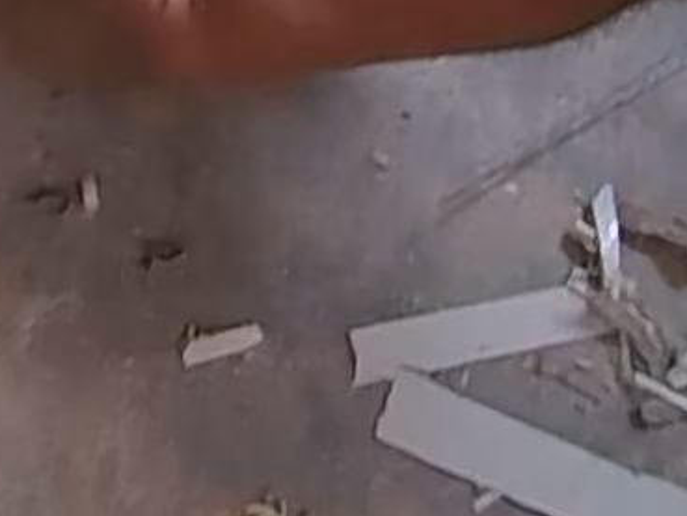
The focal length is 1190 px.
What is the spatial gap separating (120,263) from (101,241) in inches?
0.42

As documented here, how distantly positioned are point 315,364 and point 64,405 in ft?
0.282

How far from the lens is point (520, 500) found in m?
0.391

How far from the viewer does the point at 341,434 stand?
0.399 metres

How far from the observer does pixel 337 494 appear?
1.288 feet

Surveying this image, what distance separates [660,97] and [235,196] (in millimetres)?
159

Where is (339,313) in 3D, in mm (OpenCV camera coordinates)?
(-1, 19, 411)

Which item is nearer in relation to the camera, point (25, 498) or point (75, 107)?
point (25, 498)

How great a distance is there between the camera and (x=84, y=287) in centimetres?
41.4

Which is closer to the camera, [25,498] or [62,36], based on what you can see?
[25,498]

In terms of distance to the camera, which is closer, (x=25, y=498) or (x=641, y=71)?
(x=25, y=498)

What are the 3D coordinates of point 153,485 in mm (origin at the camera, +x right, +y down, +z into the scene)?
(-62, 74, 393)

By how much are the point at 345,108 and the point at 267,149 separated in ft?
0.107

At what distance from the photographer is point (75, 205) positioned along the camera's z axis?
41.9 centimetres

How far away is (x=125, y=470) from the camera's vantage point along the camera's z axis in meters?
0.394

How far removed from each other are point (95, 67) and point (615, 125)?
0.192 meters

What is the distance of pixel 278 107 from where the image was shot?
43.2 centimetres

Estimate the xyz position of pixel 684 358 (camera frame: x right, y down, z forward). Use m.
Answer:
(0.114, 0.034, 0.407)

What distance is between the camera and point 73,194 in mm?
420

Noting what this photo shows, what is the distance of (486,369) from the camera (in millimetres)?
407

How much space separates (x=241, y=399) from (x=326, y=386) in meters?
0.029
